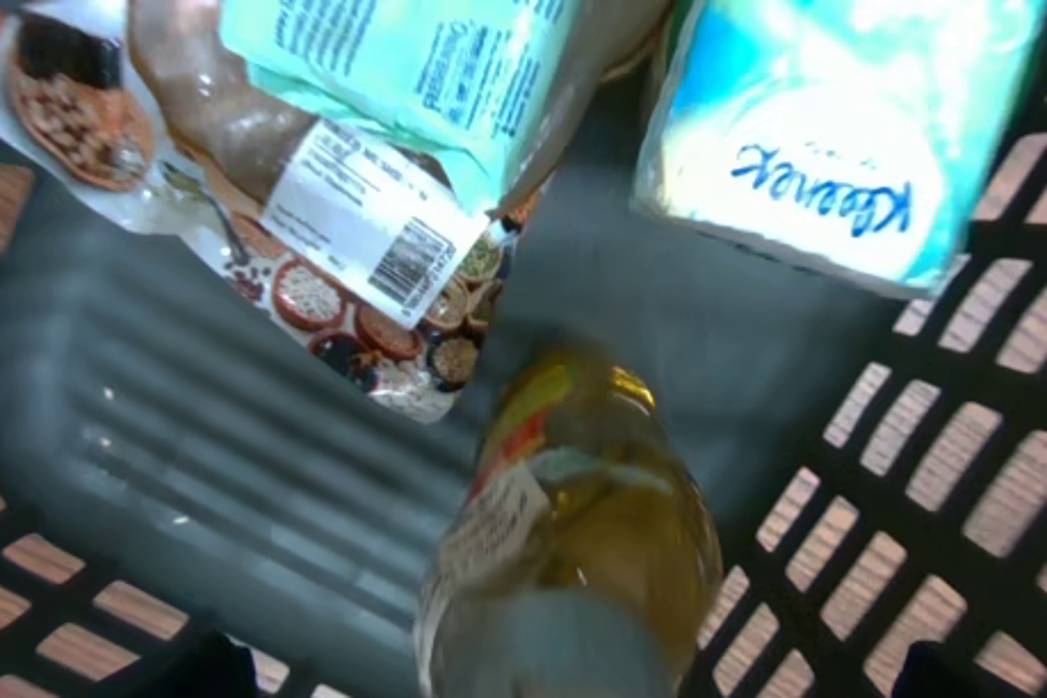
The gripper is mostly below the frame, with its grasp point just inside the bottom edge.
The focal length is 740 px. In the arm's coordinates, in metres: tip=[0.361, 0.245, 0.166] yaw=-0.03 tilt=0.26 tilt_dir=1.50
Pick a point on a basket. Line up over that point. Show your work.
Basket: at (991, 466)
Spot straight below the gripper: (558, 674)
Offset right in the picture ≈ 0.092 m
Offset up in the picture ≈ 0.012 m
Picture right, in the arm's axes = (cos(yaw), sin(yaw)) = (cos(-0.03), sin(-0.03)) = (1.000, -0.030)
Picture up, in the arm's axes = (-sin(yaw), cos(yaw)) = (0.030, 1.000)
Move = offset right × picture right + offset up × picture up = 0.092 × (1.000, -0.030) + 0.012 × (0.030, 1.000) = (0.092, 0.009) m
Goal = tip + move = (0.361, 0.245) + (0.092, 0.009) = (0.453, 0.254) m
Length of the move = √(0.092² + 0.009²) = 0.092 m
Lined up before the move (within 0.02 m)? 0.092 ≥ 0.02, so no
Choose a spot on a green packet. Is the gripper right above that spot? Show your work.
Green packet: at (429, 71)
Spot straight below the gripper: (558, 674)
Offset right in the picture ≈ -0.029 m
Offset up in the picture ≈ 0.093 m
Picture right, in the arm's axes = (cos(yaw), sin(yaw)) = (cos(-0.03), sin(-0.03)) = (1.000, -0.030)
Picture up, in the arm's axes = (-sin(yaw), cos(yaw)) = (0.030, 1.000)
Move = offset right × picture right + offset up × picture up = -0.029 × (1.000, -0.030) + 0.093 × (0.030, 1.000) = (-0.026, 0.094) m
Goal = tip + move = (0.361, 0.245) + (-0.026, 0.094) = (0.335, 0.339) m
Length of the move = √((-0.026)² + 0.094²) = 0.098 m
Lined up (within 0.02 m)? 0.098 ≥ 0.02, so no
